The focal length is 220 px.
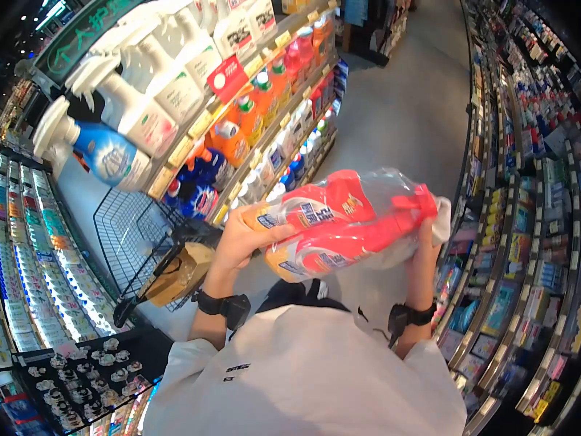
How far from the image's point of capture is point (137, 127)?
0.312 metres

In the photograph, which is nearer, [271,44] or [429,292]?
[429,292]

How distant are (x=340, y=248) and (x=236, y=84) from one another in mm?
439

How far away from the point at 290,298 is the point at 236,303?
1.251 feet

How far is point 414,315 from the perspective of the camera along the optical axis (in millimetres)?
330

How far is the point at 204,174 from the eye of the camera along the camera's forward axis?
62.9 cm

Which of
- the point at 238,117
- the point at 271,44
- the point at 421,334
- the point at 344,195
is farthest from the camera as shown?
the point at 238,117

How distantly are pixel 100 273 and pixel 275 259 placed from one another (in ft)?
7.204

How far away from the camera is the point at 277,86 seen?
2.138 ft

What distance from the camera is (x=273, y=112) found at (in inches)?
28.34

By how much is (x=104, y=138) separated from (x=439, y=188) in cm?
246.9

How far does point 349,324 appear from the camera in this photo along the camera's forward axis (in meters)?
0.409

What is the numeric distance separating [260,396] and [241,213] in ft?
0.843

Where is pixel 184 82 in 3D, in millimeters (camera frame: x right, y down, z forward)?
(-203, -267, 340)

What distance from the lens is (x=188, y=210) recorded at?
2.108 feet

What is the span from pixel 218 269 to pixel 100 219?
105.2 cm

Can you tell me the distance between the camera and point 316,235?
316mm

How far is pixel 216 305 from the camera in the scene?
343mm

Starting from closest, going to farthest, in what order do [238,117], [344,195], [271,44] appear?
[344,195]
[271,44]
[238,117]

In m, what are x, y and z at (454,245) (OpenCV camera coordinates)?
(1.147, 0.185, 1.242)

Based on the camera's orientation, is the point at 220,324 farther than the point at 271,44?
No

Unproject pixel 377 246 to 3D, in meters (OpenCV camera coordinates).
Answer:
(0.127, 0.041, 0.307)

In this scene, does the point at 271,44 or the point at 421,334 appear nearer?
the point at 421,334
